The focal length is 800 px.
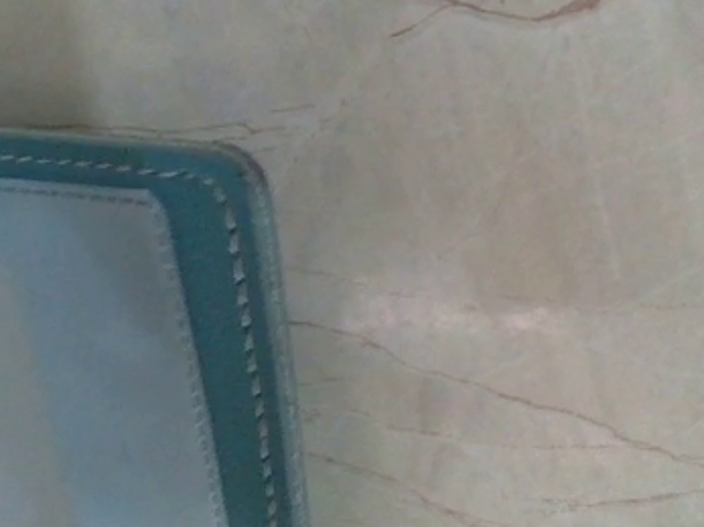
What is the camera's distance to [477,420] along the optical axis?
12.8 cm

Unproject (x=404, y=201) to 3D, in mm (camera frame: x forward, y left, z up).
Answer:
(113, -8, 9)

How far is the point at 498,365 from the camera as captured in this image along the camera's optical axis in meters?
0.123

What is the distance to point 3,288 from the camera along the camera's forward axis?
0.374 feet

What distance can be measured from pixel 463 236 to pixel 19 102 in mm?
64

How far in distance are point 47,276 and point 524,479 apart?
0.082 metres

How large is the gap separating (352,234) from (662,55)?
48mm

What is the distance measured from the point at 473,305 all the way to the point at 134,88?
5.7cm

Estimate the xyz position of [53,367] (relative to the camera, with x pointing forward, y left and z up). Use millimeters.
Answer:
(119, 44, -15)

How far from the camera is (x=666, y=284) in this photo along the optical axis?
0.116 metres

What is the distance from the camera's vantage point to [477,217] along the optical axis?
0.372 feet

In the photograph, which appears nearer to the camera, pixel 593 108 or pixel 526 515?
pixel 593 108

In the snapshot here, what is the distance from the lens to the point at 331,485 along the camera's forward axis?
13.5 centimetres

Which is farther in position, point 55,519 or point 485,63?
point 55,519

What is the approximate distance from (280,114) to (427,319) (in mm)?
37

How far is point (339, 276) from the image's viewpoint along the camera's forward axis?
0.388 feet

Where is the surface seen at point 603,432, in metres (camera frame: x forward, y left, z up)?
(0.127, -0.041, -0.028)

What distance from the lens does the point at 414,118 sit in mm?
108

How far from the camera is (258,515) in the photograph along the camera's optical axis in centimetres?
13.0

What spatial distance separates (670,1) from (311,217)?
0.055 meters
